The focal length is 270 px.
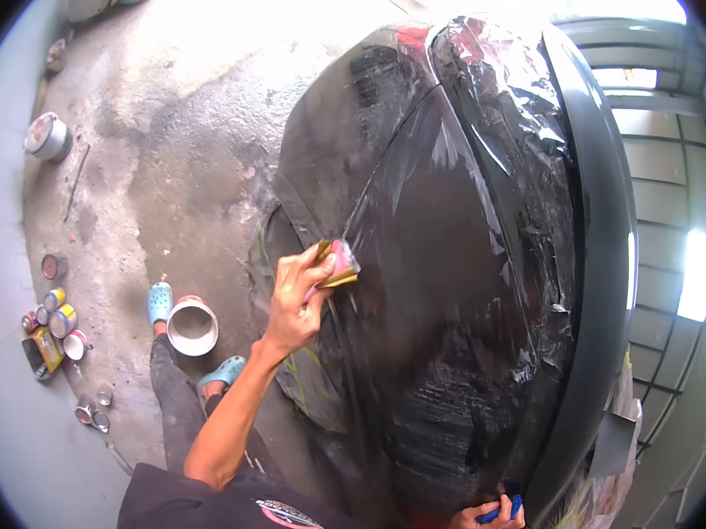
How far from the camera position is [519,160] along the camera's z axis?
212mm

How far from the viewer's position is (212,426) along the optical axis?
291mm

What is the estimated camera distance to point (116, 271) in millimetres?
759

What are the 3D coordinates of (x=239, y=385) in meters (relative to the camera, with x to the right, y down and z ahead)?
(-0.155, 0.166, 0.324)

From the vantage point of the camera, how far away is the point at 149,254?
835mm

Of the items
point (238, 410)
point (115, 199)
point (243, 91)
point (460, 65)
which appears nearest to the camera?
point (460, 65)

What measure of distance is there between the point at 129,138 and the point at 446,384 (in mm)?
1227

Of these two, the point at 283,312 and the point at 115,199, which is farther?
the point at 115,199

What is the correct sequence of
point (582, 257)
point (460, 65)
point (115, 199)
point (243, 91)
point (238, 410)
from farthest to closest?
point (243, 91) > point (115, 199) > point (238, 410) > point (460, 65) > point (582, 257)

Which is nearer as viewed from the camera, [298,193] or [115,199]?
[298,193]

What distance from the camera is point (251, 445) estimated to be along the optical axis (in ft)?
2.135

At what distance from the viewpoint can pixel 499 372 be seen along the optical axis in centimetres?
24.4

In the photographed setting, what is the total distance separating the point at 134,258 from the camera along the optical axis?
2.627 ft

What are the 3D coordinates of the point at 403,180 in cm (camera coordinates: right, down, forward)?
(5.7, -9.5, 29.4)

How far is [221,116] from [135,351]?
104.9cm

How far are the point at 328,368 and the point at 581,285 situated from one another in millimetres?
488

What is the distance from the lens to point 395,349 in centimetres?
32.6

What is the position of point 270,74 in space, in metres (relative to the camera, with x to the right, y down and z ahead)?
(-0.373, -0.870, 0.980)

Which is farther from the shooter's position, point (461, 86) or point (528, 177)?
point (461, 86)

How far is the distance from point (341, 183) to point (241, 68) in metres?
1.033

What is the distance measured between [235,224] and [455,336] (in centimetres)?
101.9

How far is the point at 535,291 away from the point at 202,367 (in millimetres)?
1188

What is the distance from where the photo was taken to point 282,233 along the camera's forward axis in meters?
0.666
